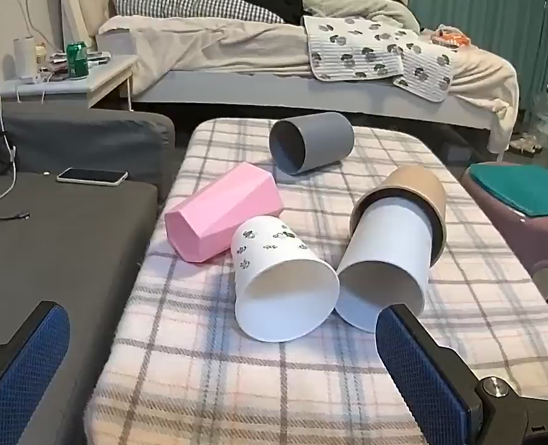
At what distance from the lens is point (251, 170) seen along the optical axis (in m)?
0.352

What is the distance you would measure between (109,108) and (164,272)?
3.910 ft

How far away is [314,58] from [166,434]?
1496mm

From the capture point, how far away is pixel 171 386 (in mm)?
226

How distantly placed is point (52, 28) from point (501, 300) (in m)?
1.710

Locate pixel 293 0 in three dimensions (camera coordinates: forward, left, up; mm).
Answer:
(1590, -120, 1042)

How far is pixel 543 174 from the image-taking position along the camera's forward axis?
702 millimetres

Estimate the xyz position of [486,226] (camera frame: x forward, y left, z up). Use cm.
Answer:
(42.3, -26.5, -0.9)

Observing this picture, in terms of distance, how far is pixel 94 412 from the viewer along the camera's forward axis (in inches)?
7.83

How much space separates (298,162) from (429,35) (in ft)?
6.450

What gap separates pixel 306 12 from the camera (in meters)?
1.773

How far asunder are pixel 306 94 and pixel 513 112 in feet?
3.427

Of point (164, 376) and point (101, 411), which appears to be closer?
point (101, 411)

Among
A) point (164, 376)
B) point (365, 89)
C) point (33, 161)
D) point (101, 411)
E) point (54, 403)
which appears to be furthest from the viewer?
point (365, 89)

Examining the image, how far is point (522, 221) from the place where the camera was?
560mm

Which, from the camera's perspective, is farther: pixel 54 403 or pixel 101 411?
pixel 54 403

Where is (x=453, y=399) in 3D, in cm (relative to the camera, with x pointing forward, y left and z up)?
(6.9, -3.9, -3.8)

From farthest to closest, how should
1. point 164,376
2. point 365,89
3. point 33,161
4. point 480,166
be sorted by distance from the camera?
point 365,89
point 33,161
point 480,166
point 164,376

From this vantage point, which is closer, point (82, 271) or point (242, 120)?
point (82, 271)

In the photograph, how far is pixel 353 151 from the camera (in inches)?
22.66

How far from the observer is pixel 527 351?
0.866ft

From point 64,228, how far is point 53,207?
87 mm

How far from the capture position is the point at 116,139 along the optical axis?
818 mm
